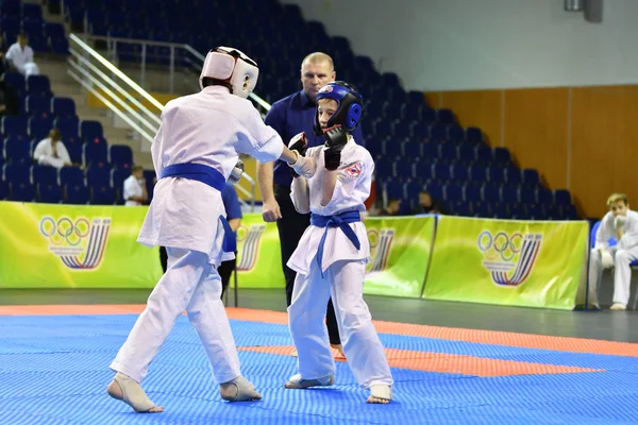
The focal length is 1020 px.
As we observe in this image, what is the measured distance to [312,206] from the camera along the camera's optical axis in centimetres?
517

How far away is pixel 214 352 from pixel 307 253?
0.80 meters

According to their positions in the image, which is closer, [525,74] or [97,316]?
[97,316]

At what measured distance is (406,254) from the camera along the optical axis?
44.0 feet

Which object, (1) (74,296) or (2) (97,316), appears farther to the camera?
(1) (74,296)

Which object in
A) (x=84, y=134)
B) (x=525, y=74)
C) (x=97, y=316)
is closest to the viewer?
(x=97, y=316)

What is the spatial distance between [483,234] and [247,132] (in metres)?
8.32

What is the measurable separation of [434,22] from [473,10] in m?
1.06

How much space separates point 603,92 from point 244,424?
17.6m

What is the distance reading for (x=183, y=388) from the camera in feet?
16.6

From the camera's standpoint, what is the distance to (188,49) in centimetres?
1941

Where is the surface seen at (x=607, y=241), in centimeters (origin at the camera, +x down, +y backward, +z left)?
(36, -1247, -354)

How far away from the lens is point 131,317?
9.41 m

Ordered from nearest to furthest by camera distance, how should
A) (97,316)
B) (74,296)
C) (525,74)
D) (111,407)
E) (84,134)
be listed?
(111,407), (97,316), (74,296), (84,134), (525,74)

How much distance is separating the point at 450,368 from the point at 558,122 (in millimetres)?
15988

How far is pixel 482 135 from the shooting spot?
22.2 metres

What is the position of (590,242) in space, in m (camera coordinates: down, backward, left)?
(0.37, -12.45, -3.33)

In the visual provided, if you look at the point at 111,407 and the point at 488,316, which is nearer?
the point at 111,407

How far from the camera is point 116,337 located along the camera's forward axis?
754 cm

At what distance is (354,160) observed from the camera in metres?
5.09

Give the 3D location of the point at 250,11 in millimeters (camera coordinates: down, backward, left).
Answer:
(-4528, -22844, 1541)

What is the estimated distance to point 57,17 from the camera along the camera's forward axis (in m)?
20.2

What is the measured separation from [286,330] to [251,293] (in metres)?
4.81
